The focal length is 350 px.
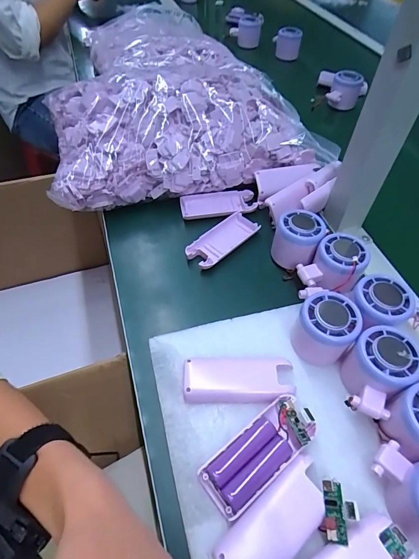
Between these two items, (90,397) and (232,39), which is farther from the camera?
(232,39)

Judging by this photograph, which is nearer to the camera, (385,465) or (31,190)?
(385,465)

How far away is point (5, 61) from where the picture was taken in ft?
2.970

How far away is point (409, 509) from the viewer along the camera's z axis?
0.841ft

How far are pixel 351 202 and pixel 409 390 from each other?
24.7cm

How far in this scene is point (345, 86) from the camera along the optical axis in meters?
0.658

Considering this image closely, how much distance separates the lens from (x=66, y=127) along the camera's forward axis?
0.495 meters

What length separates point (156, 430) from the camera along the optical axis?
1.053 ft

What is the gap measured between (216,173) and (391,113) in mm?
218

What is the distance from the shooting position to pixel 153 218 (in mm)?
492

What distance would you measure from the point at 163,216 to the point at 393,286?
302 mm

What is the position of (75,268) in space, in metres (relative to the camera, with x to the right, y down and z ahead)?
(-0.345, -0.029, 0.900)

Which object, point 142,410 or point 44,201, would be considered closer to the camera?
point 142,410

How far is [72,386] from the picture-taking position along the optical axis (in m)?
0.446

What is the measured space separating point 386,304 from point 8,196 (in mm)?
679

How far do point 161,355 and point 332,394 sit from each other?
0.566ft

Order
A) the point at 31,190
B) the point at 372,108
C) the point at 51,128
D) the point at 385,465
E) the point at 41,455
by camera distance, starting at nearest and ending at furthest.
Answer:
the point at 41,455, the point at 385,465, the point at 372,108, the point at 31,190, the point at 51,128

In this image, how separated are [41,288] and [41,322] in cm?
8.4

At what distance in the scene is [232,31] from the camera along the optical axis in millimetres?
846

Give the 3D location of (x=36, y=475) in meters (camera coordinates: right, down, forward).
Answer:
(-0.111, 0.125, 0.223)

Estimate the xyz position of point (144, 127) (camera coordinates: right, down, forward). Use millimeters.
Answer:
(-85, -197, 454)

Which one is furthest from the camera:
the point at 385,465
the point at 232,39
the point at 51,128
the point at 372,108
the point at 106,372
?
the point at 51,128

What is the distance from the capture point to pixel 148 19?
78.3 centimetres
